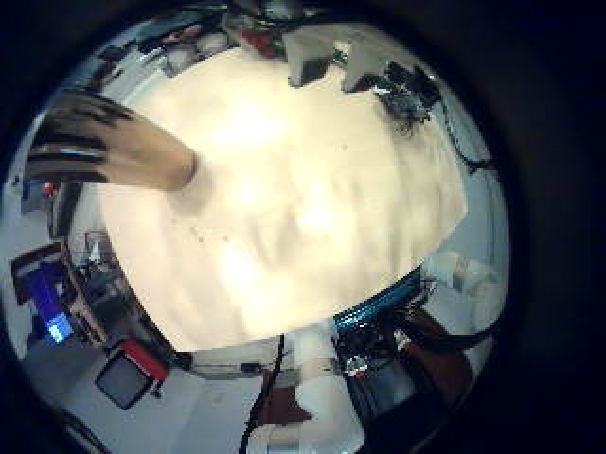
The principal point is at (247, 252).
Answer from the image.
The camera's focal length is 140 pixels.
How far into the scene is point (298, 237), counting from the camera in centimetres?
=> approx. 25.0 centimeters
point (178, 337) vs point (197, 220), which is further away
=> point (178, 337)
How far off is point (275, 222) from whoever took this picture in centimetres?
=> approx. 25.0 centimeters
